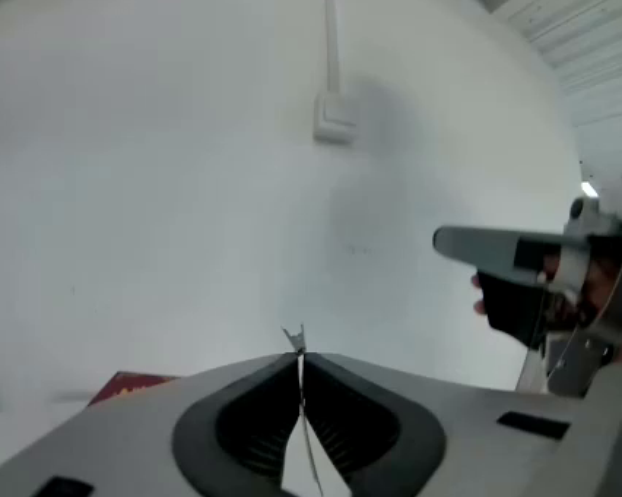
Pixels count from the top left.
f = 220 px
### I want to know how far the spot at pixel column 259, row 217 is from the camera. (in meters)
0.383 m or so.

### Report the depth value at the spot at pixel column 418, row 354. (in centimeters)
It's roughly 50.8 cm from the lens.

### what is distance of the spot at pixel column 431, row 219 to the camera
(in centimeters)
Depth: 49.1 cm.

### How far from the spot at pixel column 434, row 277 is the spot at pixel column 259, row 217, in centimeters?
It's about 43.0 cm.

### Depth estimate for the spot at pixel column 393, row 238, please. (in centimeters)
It's about 46.2 cm away.

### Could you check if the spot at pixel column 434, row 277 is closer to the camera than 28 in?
Yes

